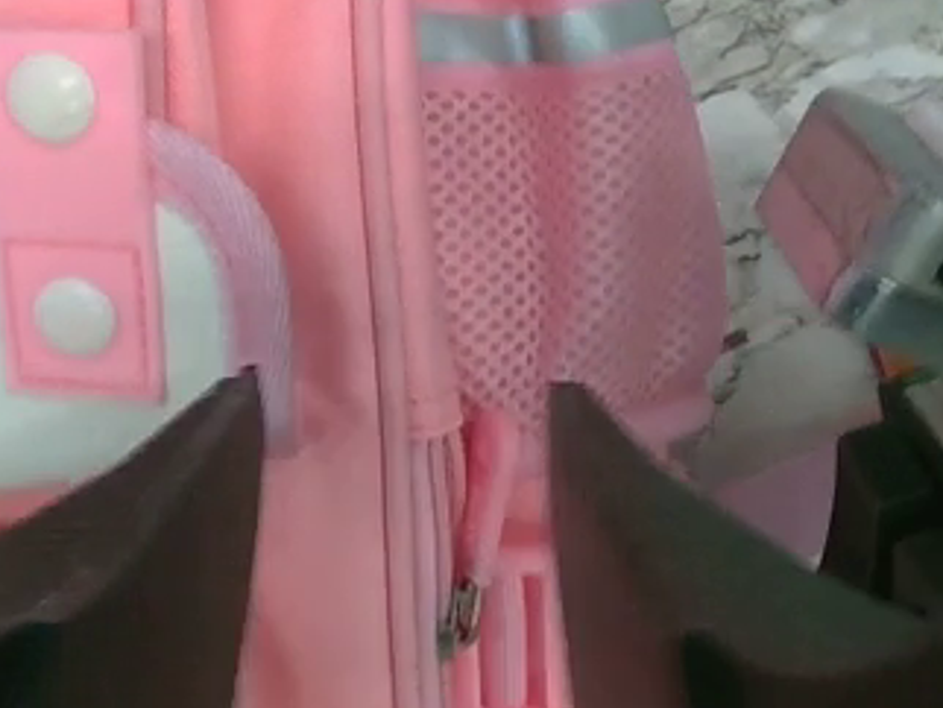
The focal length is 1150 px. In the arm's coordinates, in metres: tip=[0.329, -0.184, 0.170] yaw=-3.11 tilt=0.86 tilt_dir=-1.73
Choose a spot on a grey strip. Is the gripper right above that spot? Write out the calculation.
Grey strip: pixel (534, 33)
Spot straight below the gripper: (381, 388)
Offset right in the picture ≈ 0.025 m
Offset up in the picture ≈ 0.053 m
Picture right, in the arm's axes = (cos(yaw), sin(yaw)) = (cos(-3.11), sin(-3.11)) = (-1.000, -0.032)
Picture up, in the arm's axes = (-sin(yaw), cos(yaw)) = (0.032, -1.000)
Move = offset right × picture right + offset up × picture up = 0.025 × (-1.000, -0.032) + 0.053 × (0.032, -1.000) = (-0.023, -0.054) m
Target = tip + move = (0.329, -0.184) + (-0.023, -0.054) = (0.306, -0.238) m
Length of the move = √((-0.023)² + (-0.054)²) = 0.059 m
Lined up (within 0.02 m)? 0.059 ≥ 0.02, so no
